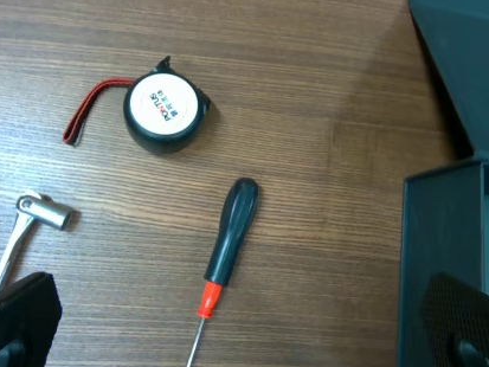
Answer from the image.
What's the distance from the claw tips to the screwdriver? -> 17.2 centimeters.
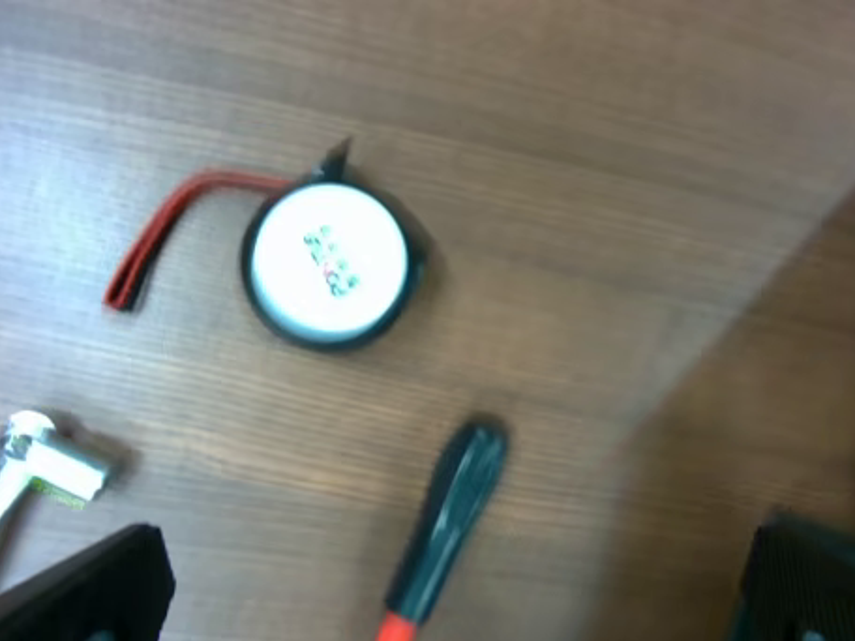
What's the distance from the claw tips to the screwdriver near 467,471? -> 11.5 centimeters.
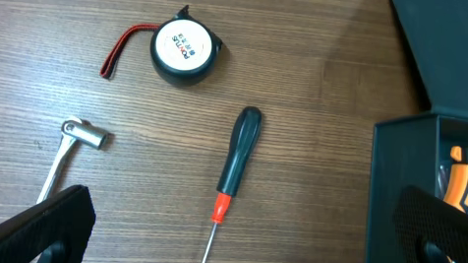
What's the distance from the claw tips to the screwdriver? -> 17.3 centimeters.
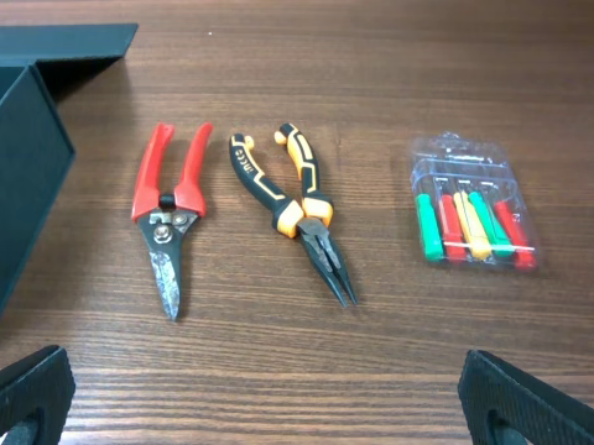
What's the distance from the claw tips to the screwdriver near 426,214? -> 21.3 centimeters.
